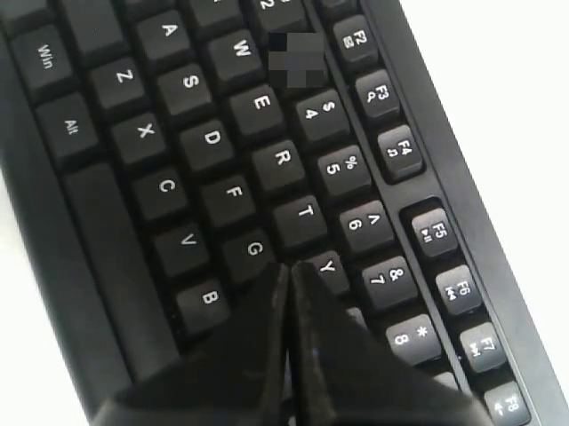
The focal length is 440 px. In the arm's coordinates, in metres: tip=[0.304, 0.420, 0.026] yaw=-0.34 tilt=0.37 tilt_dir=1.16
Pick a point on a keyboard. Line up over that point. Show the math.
Keyboard: at (192, 144)
Where the gripper would land: (286, 304)
Error right in the picture ≈ -0.031 m
Error up in the picture ≈ 0.049 m
Picture right, in the arm's axes = (cos(yaw), sin(yaw)) = (cos(-0.34), sin(-0.34)) = (0.943, -0.333)
Picture up, in the arm's axes = (-sin(yaw), cos(yaw)) = (0.333, 0.943)
Move = error right × picture right + error up × picture up = -0.031 × (0.943, -0.333) + 0.049 × (0.333, 0.943) = (-0.013, 0.057) m
Goal = tip + move = (0.304, 0.420) + (-0.013, 0.057) = (0.291, 0.477) m
Length of the move = √((-0.013)² + 0.057²) = 0.058 m
Lined up to begin with (within 0.02 m)? 0.058 ≥ 0.02, so no
